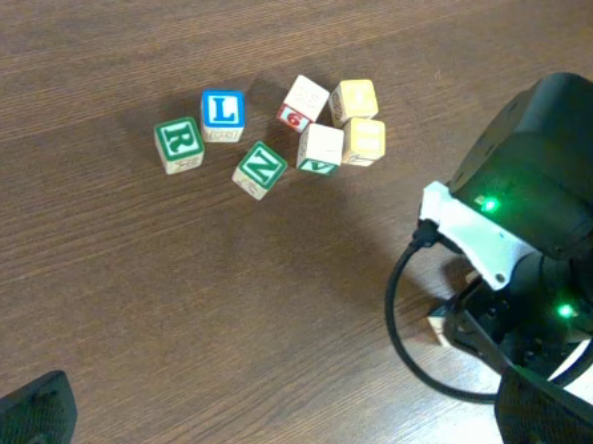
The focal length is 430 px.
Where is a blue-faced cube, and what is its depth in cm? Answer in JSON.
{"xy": [224, 111], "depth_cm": 33.3}
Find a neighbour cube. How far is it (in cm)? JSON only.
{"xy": [262, 166], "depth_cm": 33.4}
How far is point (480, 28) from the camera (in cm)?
45.6
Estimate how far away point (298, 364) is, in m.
0.347
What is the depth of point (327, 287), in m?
0.364
